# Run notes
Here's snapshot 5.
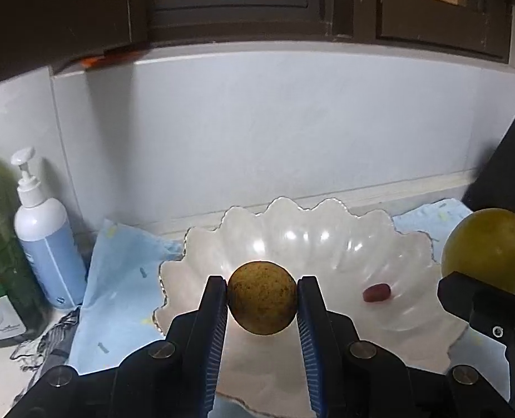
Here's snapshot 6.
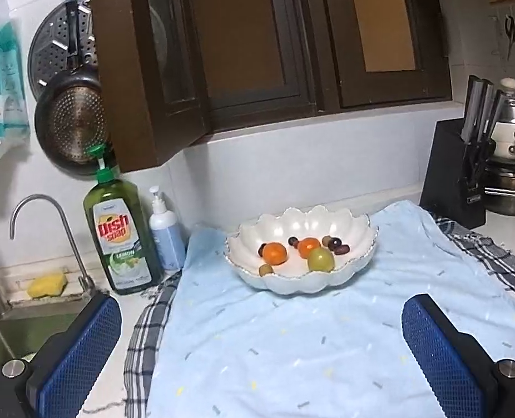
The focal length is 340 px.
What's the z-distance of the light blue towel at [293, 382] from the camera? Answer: About 38.5cm
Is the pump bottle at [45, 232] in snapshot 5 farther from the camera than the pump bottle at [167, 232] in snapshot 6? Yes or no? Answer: No
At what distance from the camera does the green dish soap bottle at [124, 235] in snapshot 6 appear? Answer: About 61.4cm
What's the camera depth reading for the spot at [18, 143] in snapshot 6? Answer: About 60.6cm
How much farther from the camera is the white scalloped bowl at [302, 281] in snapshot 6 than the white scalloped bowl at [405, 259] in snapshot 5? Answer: 16.1cm
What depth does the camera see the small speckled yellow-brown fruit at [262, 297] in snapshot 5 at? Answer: About 11.3cm
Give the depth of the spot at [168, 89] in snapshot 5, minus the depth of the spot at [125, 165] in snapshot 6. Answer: -9.1cm
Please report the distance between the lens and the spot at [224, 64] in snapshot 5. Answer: About 33.3cm
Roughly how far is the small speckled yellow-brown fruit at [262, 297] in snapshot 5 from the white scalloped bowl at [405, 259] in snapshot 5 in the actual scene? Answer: About 29.1cm
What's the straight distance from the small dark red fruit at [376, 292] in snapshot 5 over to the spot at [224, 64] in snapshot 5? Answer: About 29.1cm
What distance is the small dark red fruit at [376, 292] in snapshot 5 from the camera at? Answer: About 34.4cm
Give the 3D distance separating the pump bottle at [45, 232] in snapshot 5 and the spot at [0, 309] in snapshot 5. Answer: About 9.9cm
